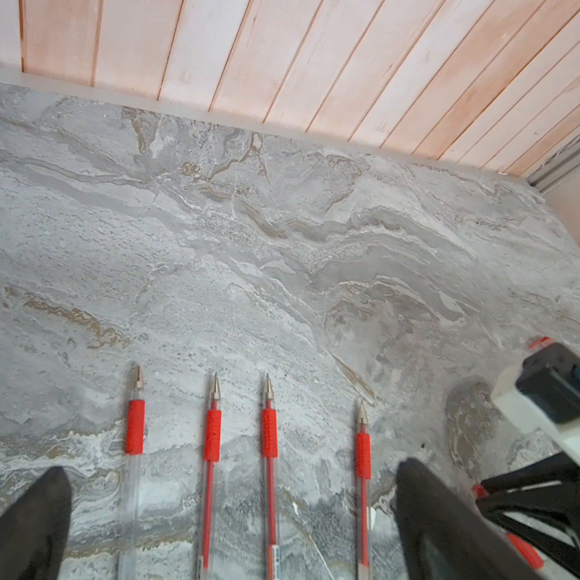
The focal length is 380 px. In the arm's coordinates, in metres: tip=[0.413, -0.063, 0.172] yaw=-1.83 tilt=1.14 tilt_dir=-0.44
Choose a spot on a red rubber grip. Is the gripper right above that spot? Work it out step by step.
Red rubber grip: pixel (136, 410)
Spot straight below the gripper: (131, 524)
Offset right in the picture ≈ -0.007 m
Offset up in the picture ≈ 0.054 m
Picture right, in the arm's axes = (cos(yaw), sin(yaw)) = (cos(-1.83), sin(-1.83)) = (-0.256, -0.967)
Picture up, in the arm's axes = (-sin(yaw), cos(yaw)) = (0.967, -0.256)
Move = offset right · picture right + offset up · picture up = -0.007 · (-0.256, -0.967) + 0.054 · (0.967, -0.256) = (0.054, -0.007) m
Goal = tip + move = (0.413, -0.063) + (0.054, -0.007) = (0.467, -0.070) m
Length of the move = √(0.054² + (-0.007)²) = 0.054 m
Lined up (within 0.02 m)? 0.054 ≥ 0.02, so no
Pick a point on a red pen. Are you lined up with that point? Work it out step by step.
Red pen: pixel (268, 396)
Spot straight below the gripper: (131, 524)
Offset right in the picture ≈ 0.085 m
Offset up in the picture ≈ 0.073 m
Picture right, in the arm's axes = (cos(yaw), sin(yaw)) = (cos(-1.83), sin(-1.83)) = (-0.256, -0.967)
Picture up, in the arm's axes = (-sin(yaw), cos(yaw)) = (0.967, -0.256)
Move = offset right · picture right + offset up · picture up = 0.085 · (-0.256, -0.967) + 0.073 · (0.967, -0.256) = (0.049, -0.101) m
Goal = tip + move = (0.413, -0.063) + (0.049, -0.101) = (0.462, -0.164) m
Length of the move = √(0.049² + (-0.101)²) = 0.112 m
Lined up (within 0.02 m)? 0.112 ≥ 0.02, so no
